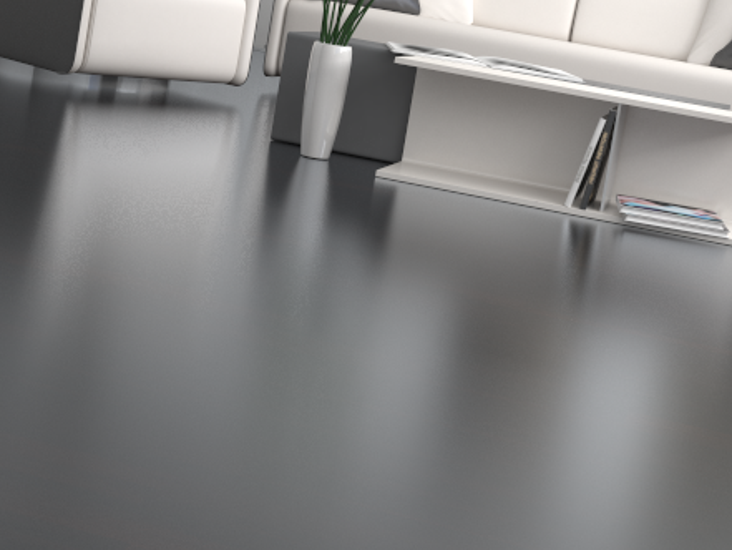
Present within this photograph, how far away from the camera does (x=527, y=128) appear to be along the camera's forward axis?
13.0 feet

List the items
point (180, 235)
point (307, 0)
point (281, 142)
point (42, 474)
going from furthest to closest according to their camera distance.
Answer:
point (307, 0) > point (281, 142) > point (180, 235) > point (42, 474)

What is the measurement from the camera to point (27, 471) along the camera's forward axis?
1448 millimetres

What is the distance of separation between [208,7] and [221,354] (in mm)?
3146

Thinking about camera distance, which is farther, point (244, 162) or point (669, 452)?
point (244, 162)

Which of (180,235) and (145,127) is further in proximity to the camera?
(145,127)

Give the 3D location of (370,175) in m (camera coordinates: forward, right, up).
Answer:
(3.82, 0.01, 0.26)

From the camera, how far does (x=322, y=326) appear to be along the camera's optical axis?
2166 mm

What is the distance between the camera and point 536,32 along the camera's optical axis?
6000mm

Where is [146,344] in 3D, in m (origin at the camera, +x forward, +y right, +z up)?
(1.93, -0.28, -0.09)

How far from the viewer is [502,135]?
3.98 metres

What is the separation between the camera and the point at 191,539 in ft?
4.42

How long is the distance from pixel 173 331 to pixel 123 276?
30 cm

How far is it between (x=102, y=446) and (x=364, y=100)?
2.66m

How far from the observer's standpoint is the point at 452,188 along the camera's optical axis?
376 centimetres

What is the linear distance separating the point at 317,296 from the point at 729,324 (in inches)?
30.9

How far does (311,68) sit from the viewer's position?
12.8 ft

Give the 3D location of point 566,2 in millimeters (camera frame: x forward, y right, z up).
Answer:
(5989, 836, 1131)

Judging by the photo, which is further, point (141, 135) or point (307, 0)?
point (307, 0)

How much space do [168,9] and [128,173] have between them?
5.51ft

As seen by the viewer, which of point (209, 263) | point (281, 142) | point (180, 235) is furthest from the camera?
point (281, 142)

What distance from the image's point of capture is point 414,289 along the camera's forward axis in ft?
8.24

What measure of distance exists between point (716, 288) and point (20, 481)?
1875mm
